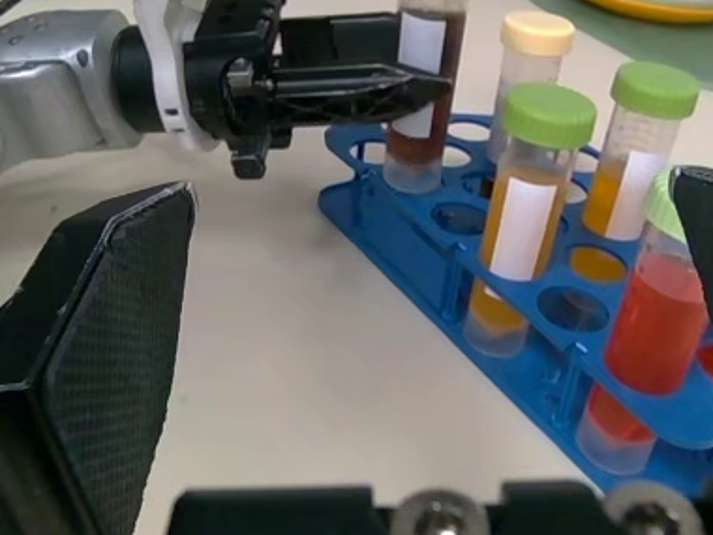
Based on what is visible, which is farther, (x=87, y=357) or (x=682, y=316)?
(x=682, y=316)

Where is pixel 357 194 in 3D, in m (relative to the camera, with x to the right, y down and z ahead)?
(0.000, -0.040, 0.395)

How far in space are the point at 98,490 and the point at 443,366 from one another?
0.872 ft

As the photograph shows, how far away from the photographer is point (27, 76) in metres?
0.289

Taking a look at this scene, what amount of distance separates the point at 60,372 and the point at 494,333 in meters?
0.274

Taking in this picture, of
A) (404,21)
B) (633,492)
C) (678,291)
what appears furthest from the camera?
(404,21)

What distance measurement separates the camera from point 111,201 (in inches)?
3.46

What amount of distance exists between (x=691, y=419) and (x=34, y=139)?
0.276 metres

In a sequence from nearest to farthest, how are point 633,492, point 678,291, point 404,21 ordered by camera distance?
point 633,492 < point 678,291 < point 404,21

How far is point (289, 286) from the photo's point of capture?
0.364 meters

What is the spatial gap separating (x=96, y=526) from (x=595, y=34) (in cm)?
74.3

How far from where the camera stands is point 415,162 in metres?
0.340

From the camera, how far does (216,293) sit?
0.352m

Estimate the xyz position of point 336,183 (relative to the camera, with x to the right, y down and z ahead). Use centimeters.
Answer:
(-1.2, -5.1, 44.4)

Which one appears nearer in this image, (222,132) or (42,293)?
(42,293)

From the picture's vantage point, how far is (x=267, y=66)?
297 mm

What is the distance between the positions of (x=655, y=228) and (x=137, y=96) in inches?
8.30

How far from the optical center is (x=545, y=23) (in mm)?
354

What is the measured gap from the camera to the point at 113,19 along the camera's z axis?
309 millimetres

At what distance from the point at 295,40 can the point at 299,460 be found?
0.179 metres

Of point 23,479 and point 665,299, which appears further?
point 665,299

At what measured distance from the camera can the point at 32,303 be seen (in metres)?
0.070

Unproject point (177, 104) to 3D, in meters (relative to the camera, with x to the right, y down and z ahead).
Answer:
(-0.073, -0.066, 0.295)
